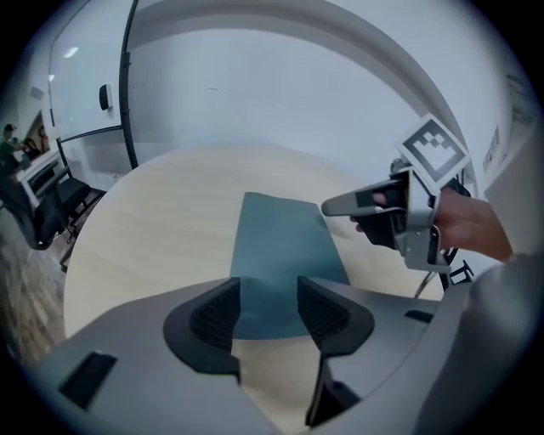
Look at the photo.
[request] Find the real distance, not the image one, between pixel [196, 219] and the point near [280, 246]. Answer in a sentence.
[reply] They're about 138mm apart.
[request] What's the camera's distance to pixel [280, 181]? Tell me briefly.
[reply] 336mm.
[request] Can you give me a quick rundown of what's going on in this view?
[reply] A gripper with black fingers is pointed at a dark teal rectangular sheet or mat on a light-coloured round table. On the right, a hand holds another gripper with a black-and-white square marker on it. In the background there's a white wall, a black office chair and people off to the left.
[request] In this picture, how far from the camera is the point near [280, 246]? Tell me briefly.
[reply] Roughly 142mm.
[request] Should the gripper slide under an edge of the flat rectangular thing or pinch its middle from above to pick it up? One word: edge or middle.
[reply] Edge
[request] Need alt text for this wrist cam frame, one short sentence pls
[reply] Fisheye view over a gripper's black fingers toward a pale round table, with a second hand-held gripper on the right.
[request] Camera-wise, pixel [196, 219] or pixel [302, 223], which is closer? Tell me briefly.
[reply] Pixel [196, 219], I think.
